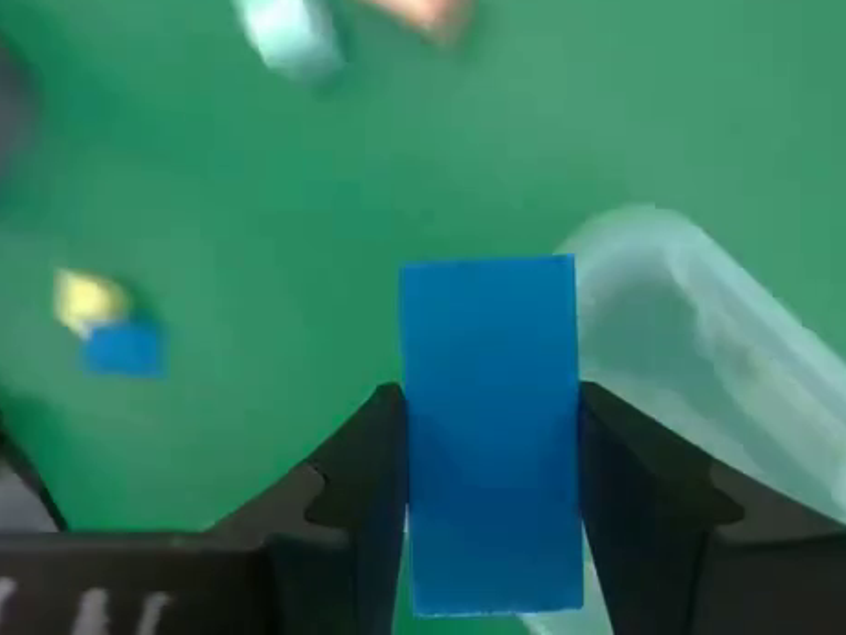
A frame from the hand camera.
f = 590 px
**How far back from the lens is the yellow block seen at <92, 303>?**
13.4 in.

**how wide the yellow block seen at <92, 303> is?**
1.7 in.

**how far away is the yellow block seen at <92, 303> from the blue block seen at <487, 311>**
12.4 in.

